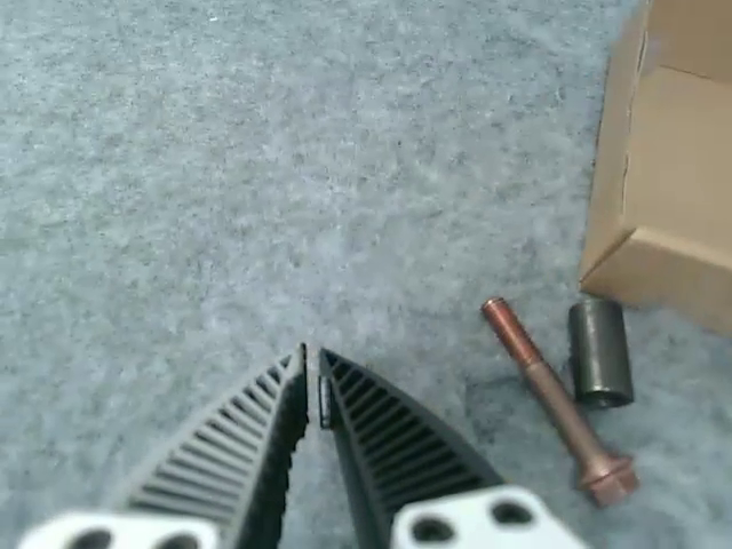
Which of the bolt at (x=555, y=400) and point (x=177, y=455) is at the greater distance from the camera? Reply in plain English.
Ranking the bolt at (x=555, y=400) and point (x=177, y=455) by depth, the farther comes out as the bolt at (x=555, y=400).

